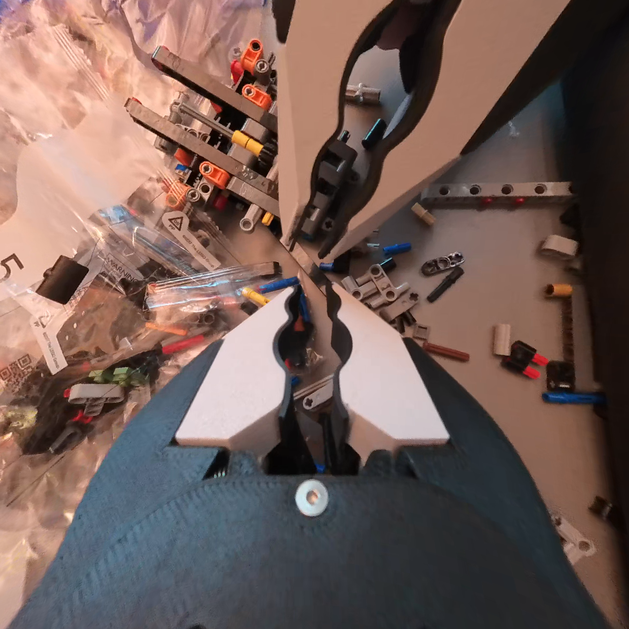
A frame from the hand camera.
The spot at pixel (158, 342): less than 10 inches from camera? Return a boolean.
True
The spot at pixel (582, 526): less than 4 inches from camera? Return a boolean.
False
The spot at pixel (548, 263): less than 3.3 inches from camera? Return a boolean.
False
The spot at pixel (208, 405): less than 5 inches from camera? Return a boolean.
True
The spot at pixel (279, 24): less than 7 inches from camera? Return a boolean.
True
